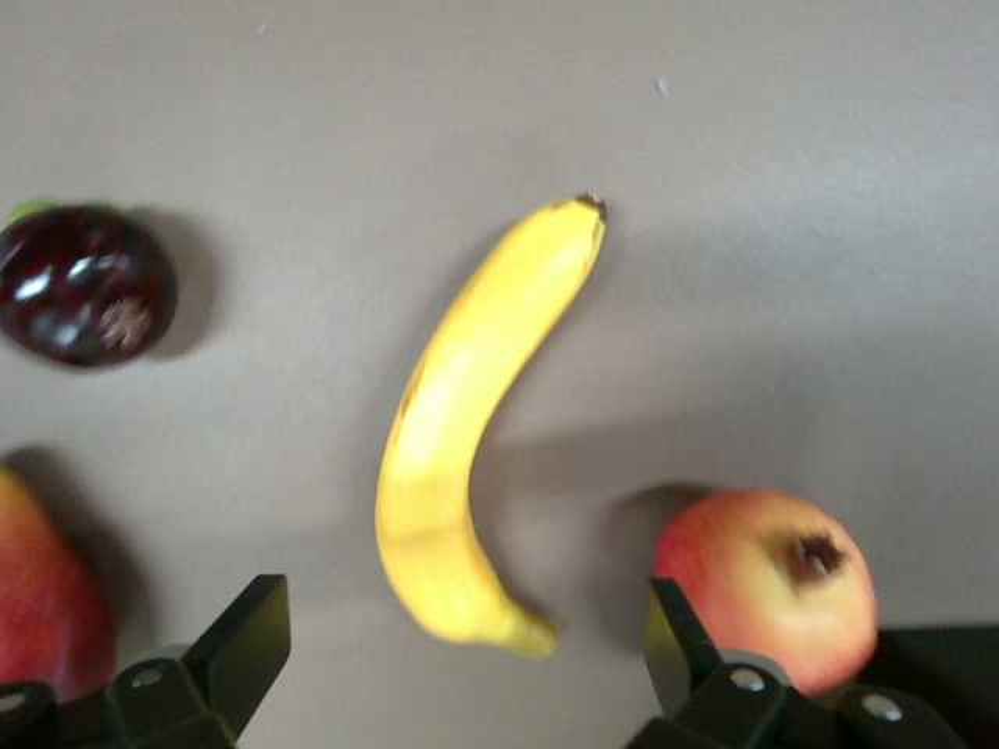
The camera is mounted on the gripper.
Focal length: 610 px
For someone facing the camera, would it be right to tell them the banana is on their left compared to the apple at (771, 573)? no
Sweeping left in the camera image, does the gripper travel toward or away from the apple? away from
Would it be false to say the dark round fruit at (88, 281) is to the right of the banana from the camera's view? yes
If this image were projected onto a see-through screen, is the dark round fruit at (88, 281) on the right or left for viewers behind the screen? right
With image rows numbered from the top starting at zero, is the row number of the apple smaller than that of the banana? no
